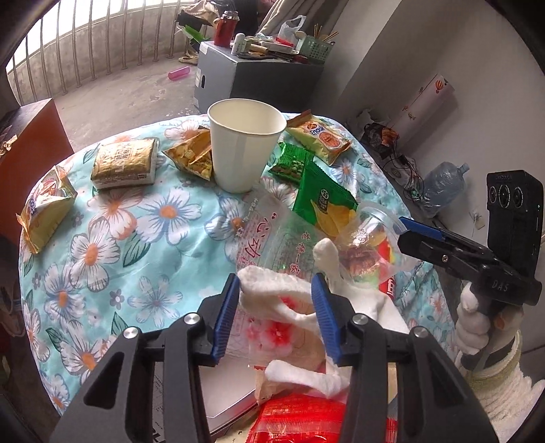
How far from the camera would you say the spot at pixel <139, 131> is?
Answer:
22.0 centimetres
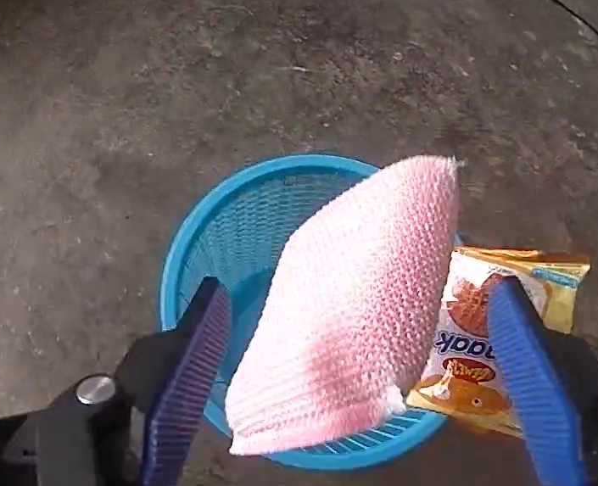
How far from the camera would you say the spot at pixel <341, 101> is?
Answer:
72.2 centimetres
